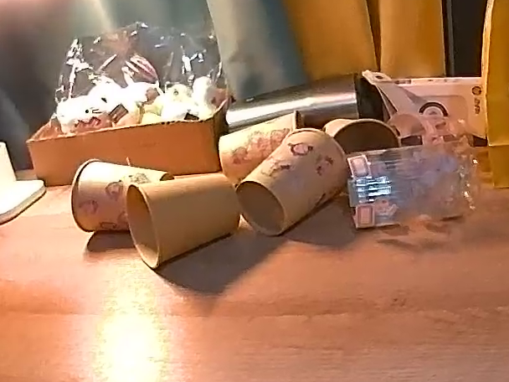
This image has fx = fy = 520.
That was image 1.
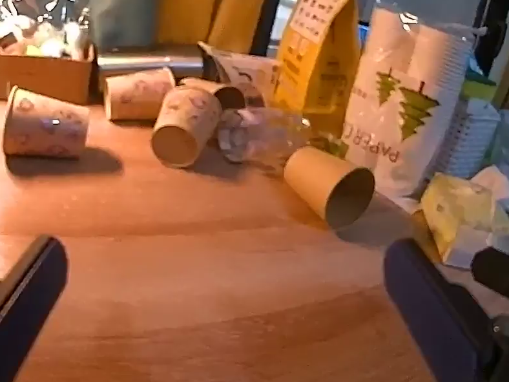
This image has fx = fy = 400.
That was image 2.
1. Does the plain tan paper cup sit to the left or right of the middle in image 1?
Left
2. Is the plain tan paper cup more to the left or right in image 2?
Right
